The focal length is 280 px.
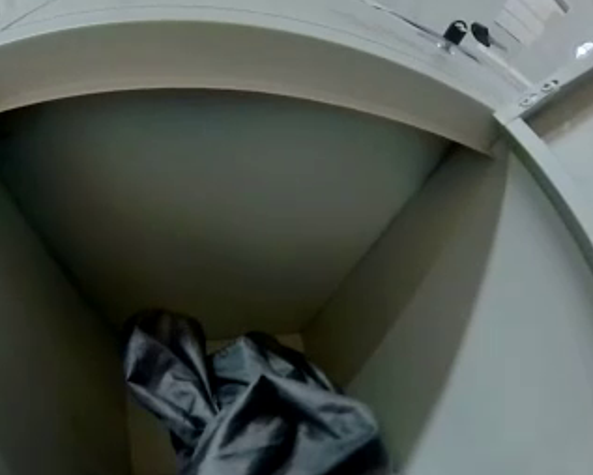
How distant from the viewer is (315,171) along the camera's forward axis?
0.19 meters

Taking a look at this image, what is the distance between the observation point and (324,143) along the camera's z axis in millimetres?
171

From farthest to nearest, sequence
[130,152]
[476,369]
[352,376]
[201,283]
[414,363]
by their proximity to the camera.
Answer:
[352,376]
[201,283]
[414,363]
[476,369]
[130,152]

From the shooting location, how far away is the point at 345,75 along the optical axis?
123 millimetres

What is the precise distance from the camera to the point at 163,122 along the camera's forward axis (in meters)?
0.13

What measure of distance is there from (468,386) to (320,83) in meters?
0.21

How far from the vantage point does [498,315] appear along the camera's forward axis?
6.32 inches

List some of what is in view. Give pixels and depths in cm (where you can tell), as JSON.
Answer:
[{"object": "open locker", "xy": [212, 186], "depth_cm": 17.7}, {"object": "umbrella", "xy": [268, 464]}]

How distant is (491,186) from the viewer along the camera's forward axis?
0.577 ft

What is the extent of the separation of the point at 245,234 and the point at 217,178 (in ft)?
0.20

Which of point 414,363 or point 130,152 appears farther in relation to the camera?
point 414,363

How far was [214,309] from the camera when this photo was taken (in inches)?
12.42

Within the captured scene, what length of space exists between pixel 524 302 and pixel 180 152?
0.21m

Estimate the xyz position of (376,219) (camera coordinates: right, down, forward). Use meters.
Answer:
(0.069, -0.017, 0.250)

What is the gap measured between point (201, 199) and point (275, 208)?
5.3cm

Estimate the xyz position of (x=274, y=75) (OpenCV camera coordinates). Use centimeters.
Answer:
(-0.8, -6.7, 11.7)

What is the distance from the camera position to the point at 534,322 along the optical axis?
13.6 cm

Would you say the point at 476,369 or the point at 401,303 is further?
the point at 401,303
